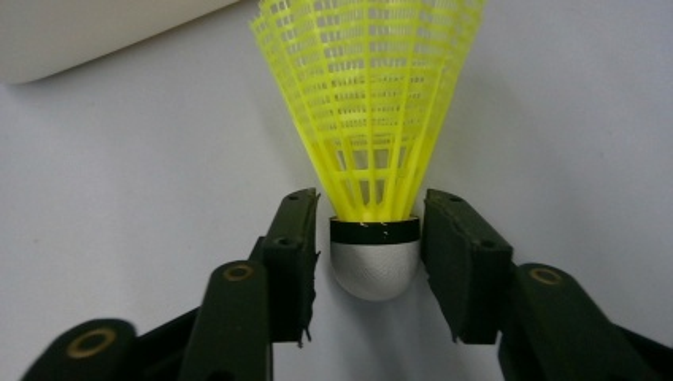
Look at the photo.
Can you tell me whether the spot at pixel 602,57 or the spot at pixel 399,262 is closer to the camera?
Answer: spot at pixel 399,262
Estimate the distance between the camera and the spot at pixel 332,361. Give it in centimetres.
Answer: 11.0
Where along the depth axis is the spot at pixel 461,219, counting from the camera, in centimetres?
Answer: 7.8
how far is the spot at pixel 602,57 from the spot at pixel 461,219 in real life
Give it in centimetres.
Answer: 10.1
Tell me the distance from the camera to the spot at pixel 373,226. Give it in centimetres.
Answer: 8.4
Is the spot at pixel 307,56 less than 20 cm from the camera?
Answer: Yes
